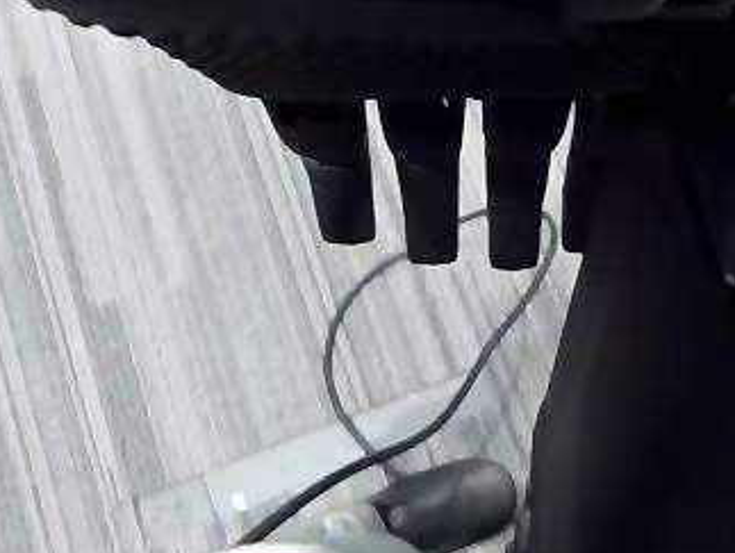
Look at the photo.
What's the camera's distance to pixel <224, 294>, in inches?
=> about 28 inches
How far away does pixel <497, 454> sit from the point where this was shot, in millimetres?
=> about 609 millimetres
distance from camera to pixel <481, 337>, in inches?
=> about 25 inches
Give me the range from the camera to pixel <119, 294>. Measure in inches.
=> about 29 inches
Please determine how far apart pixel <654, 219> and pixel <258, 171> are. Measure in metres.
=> about 0.72 metres
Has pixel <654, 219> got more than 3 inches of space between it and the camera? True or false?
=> false
